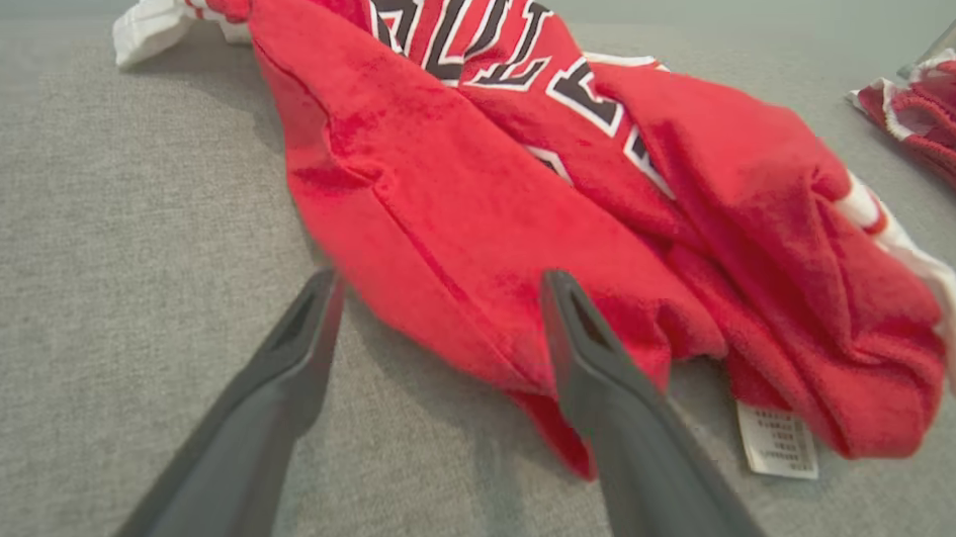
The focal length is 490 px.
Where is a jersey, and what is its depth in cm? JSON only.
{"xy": [508, 174], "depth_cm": 15.1}
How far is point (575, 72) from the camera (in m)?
0.164
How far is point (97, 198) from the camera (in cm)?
15.6
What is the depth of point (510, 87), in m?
0.164
